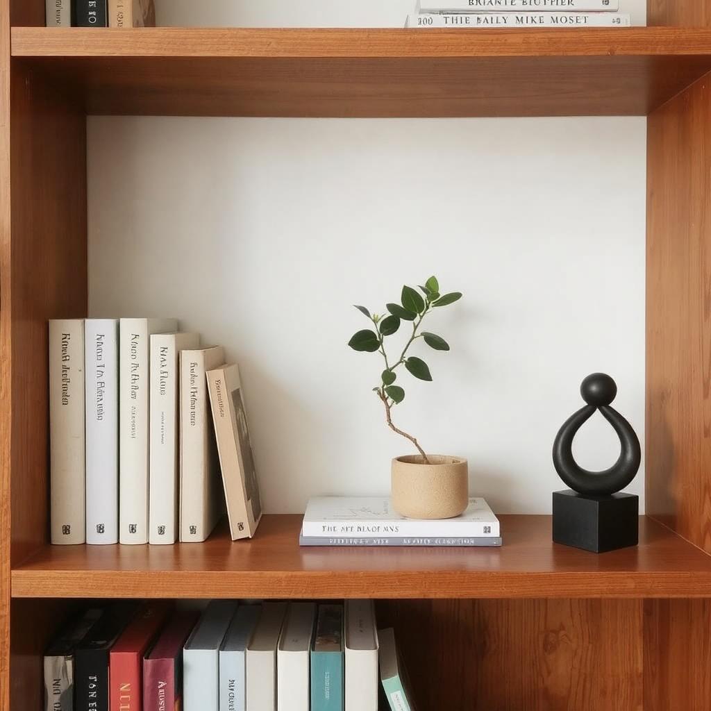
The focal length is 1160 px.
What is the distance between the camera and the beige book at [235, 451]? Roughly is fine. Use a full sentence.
By my estimate, the beige book at [235, 451] is 1.2 m from the camera.
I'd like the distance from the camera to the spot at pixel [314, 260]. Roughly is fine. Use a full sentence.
The spot at pixel [314, 260] lies at roughly 1.3 m from the camera.
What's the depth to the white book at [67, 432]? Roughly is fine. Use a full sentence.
The estimated depth of the white book at [67, 432] from the camera is 1.2 m.
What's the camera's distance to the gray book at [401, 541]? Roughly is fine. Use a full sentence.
The gray book at [401, 541] sits 1.2 m from the camera.
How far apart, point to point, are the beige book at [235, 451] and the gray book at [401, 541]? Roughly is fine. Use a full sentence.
Measured in 3D, the distance from the beige book at [235, 451] to the gray book at [401, 541] is 0.2 m.
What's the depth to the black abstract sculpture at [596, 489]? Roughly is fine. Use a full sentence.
Measured from the camera, the black abstract sculpture at [596, 489] is 1.2 m away.
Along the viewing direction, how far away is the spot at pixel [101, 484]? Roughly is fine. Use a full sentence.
The spot at pixel [101, 484] sits 1.2 m from the camera.
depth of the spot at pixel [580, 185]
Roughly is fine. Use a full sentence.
The spot at pixel [580, 185] sits 1.3 m from the camera.
